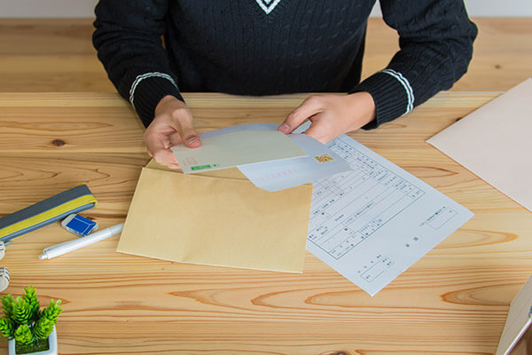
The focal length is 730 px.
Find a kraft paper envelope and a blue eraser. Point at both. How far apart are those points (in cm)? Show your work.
Kraft paper envelope: pixel (216, 221), depth ≈ 97.4 cm
Blue eraser: pixel (79, 224), depth ≈ 97.1 cm
Difference in the image plane ≈ 18.2 cm
Depth difference = 97.4 − 97.1 = 0.3 cm
Distance = √(difference in the image plane² + depth difference²) = √(18.2² + 0.3²) = 18.2 cm
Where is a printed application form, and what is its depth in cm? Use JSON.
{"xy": [376, 218], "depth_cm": 99.3}
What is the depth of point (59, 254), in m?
0.947
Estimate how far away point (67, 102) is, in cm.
118.6
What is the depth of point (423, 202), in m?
1.017
